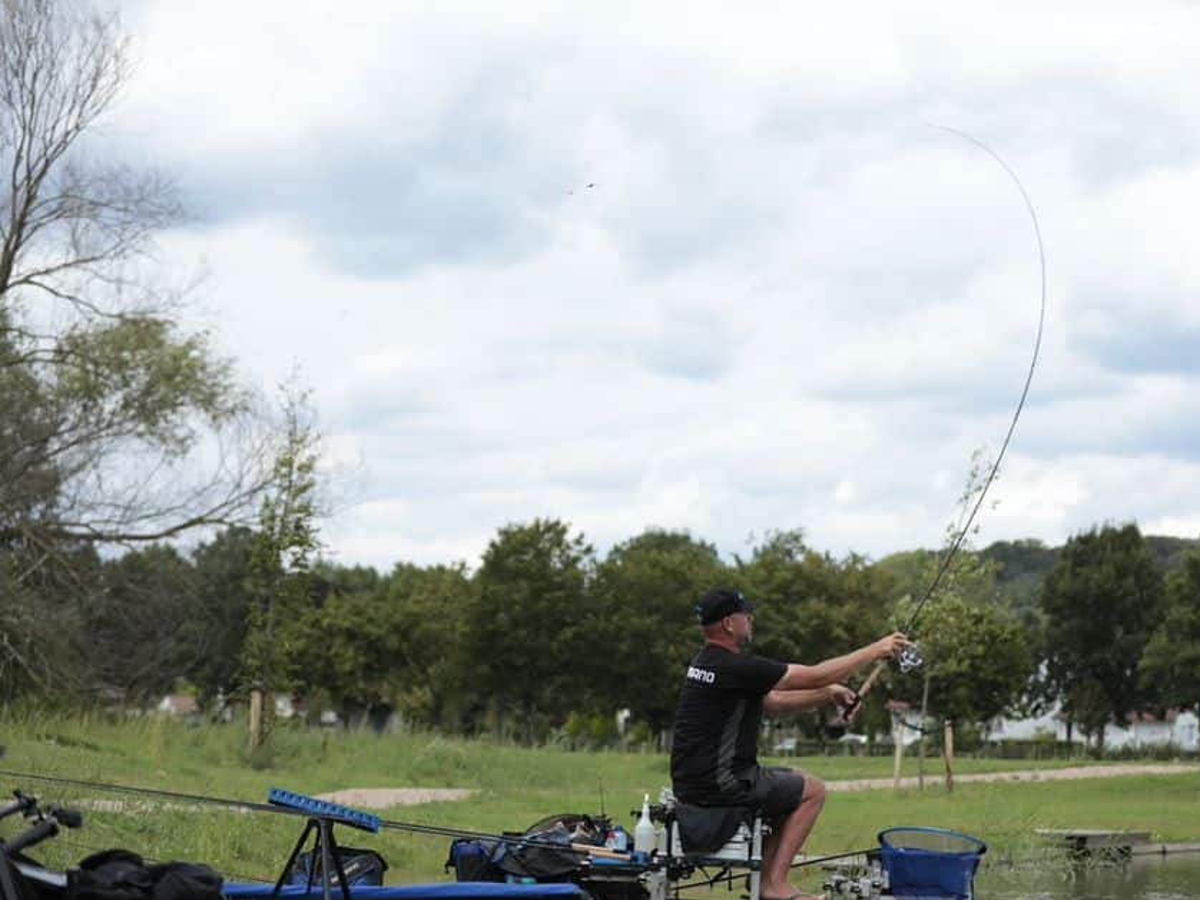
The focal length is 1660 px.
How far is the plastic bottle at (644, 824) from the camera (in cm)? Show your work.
Opposite edges: (646, 793), (647, 855)
True size ~ 34.1 cm
Apparent size = sqrt((647 - 646)**2 + (855 - 793)**2) = 62 px
Distance from the camera = focal length * true size / apparent size = 1660 * 34.1 / 62 = 913.0 cm
